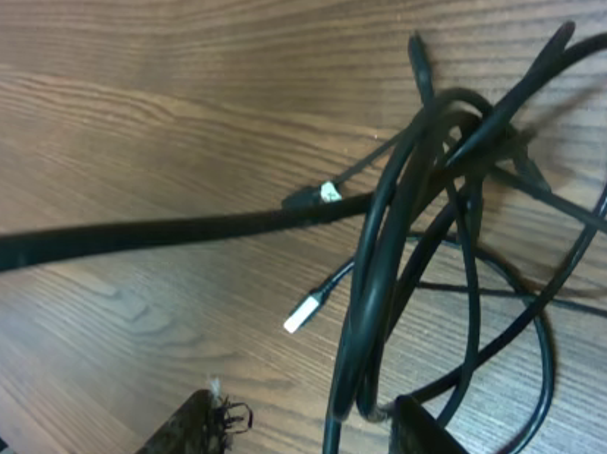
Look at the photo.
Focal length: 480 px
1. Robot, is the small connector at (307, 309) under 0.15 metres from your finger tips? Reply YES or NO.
NO
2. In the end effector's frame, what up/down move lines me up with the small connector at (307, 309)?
down: 0.084 metres
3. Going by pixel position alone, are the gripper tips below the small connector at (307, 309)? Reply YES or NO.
YES
